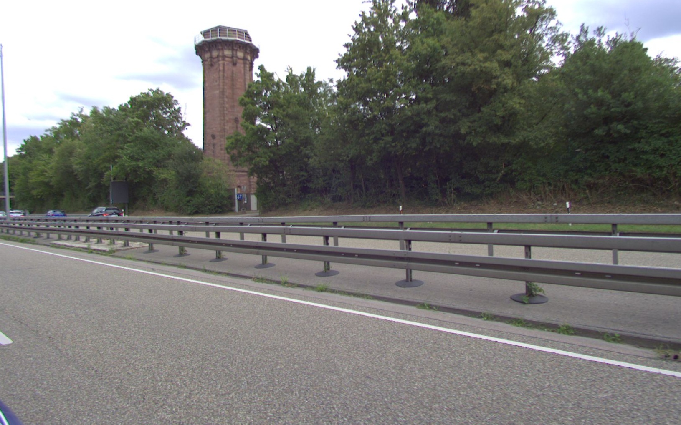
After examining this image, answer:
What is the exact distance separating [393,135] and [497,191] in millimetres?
7403

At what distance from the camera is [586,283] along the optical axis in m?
5.39

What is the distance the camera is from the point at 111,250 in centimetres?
1454

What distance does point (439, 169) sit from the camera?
27625mm

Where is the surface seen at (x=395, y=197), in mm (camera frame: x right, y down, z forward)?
(3865, -1040, 29499)

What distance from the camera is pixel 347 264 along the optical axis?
26.0 ft

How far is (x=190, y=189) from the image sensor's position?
44.3 metres

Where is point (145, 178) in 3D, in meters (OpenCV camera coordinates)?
(-23.94, -4.07, 50.35)

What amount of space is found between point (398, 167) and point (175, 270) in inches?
739

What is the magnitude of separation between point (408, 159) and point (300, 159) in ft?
33.2

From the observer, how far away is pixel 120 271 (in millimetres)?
10603

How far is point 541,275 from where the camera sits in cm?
574

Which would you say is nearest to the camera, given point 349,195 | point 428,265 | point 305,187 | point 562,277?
point 562,277

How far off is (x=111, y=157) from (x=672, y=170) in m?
58.8

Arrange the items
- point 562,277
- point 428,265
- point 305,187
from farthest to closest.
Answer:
point 305,187 → point 428,265 → point 562,277

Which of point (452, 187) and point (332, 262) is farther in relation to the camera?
point (452, 187)

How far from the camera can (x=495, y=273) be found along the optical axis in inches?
240

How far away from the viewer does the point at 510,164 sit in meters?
24.0

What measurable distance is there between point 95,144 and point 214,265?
5671cm

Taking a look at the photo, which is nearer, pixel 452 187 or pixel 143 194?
pixel 452 187

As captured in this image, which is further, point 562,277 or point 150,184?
point 150,184

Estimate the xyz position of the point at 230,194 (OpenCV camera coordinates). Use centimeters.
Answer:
(-1243, -200, 4667)

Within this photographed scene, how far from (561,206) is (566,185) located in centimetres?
119
